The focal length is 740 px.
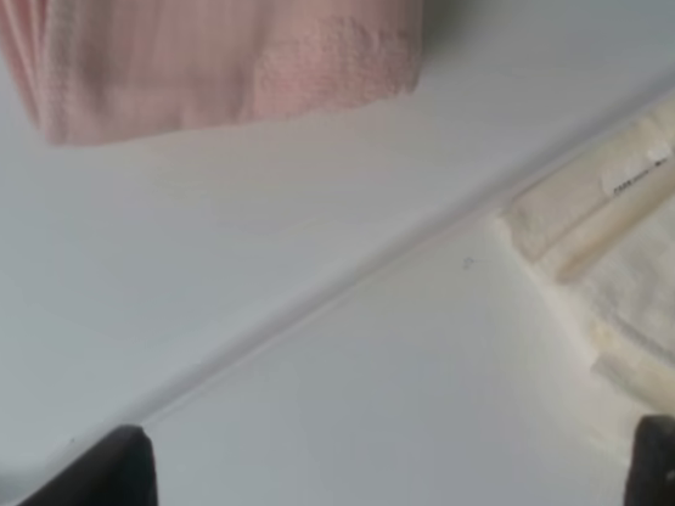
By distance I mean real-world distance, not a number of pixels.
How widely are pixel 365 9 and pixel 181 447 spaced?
6.76 inches

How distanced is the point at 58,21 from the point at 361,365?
6.21 inches

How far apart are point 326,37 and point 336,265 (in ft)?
0.322

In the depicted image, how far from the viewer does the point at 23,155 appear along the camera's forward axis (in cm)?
25.8

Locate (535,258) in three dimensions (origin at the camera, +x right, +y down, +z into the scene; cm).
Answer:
(7.5, 0.2, 27.9)

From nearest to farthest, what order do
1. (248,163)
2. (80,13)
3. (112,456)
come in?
1. (112,456)
2. (80,13)
3. (248,163)

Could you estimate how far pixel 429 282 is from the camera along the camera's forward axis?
0.278 m

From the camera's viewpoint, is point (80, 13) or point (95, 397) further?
point (95, 397)

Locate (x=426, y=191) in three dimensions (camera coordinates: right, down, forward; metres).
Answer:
(0.033, -0.023, 0.274)

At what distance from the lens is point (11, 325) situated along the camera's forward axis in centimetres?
26.6

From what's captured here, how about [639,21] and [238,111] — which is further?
[639,21]

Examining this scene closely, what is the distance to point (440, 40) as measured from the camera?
0.266m

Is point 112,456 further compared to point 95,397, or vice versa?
point 95,397

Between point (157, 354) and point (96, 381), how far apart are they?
0.077ft

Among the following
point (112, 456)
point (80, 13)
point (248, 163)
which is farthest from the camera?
point (248, 163)

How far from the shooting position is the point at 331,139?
10.54 inches

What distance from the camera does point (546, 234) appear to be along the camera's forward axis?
28.0 centimetres

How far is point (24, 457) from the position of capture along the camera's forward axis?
0.895 ft

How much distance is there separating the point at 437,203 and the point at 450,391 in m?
0.073

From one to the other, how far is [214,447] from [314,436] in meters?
0.038

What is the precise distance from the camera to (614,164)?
0.915ft

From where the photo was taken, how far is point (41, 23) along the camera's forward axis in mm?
192

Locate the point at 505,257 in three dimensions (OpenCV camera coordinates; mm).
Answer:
(64, 2, 279)
